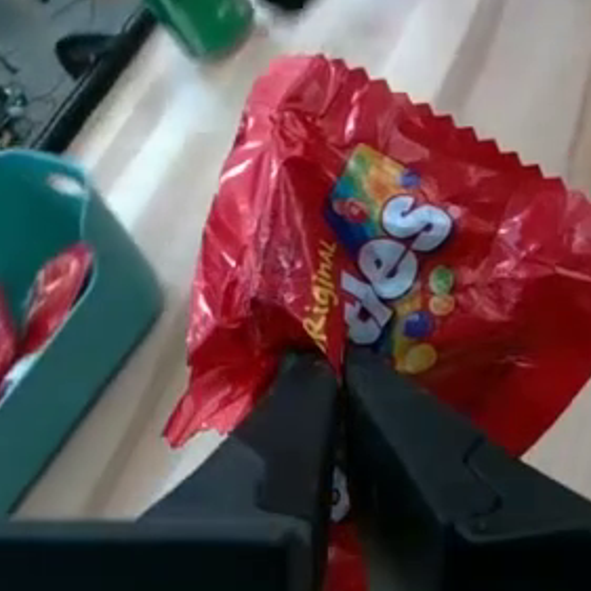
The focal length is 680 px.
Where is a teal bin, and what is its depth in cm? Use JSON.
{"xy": [24, 207], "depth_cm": 41.0}
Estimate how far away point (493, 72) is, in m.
0.345
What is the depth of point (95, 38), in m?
0.584
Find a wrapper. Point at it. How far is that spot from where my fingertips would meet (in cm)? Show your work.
Where the fingertips would meet: pixel (338, 377), depth ≈ 11.0 cm
Wrapper: pixel (398, 242), depth ≈ 10.9 cm
Ahead = object depth − fingertip depth = 10.9 − 11.0 = -0.1 cm
Right of the fingertips ≈ 1.0 cm
Down from the fingertips ≈ -2.2 cm
Distance = √(ahead² + right² + down²) = √((-0.1)² + 1.0² + (-2.2)²) = 2.4 cm
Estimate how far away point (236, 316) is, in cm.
10.5
